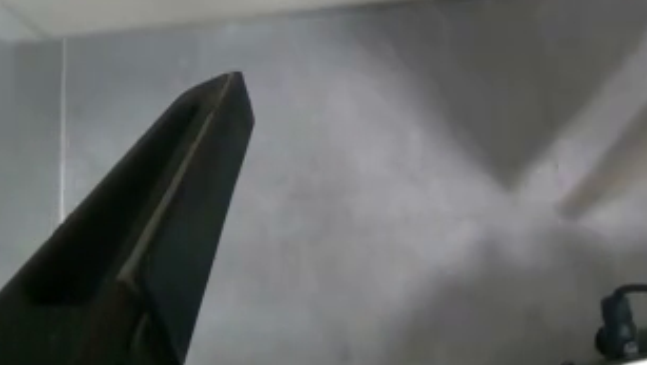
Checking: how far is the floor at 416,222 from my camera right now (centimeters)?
74.7 cm
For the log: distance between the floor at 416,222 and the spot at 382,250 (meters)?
0.046 m
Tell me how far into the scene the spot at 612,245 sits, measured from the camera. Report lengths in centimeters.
71.7 cm
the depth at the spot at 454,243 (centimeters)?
73.8 cm
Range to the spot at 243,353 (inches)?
29.0 in
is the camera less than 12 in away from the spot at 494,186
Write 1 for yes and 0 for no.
0
